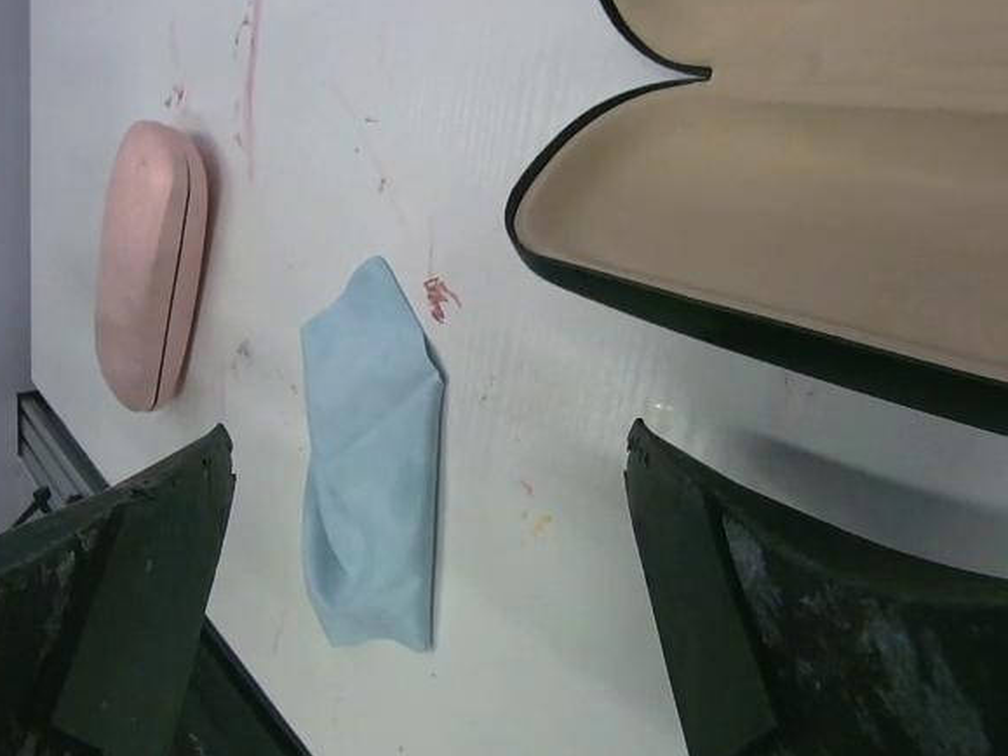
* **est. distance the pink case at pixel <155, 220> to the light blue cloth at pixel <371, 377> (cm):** 14.9
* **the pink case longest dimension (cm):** 15.5
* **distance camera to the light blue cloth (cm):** 25.7
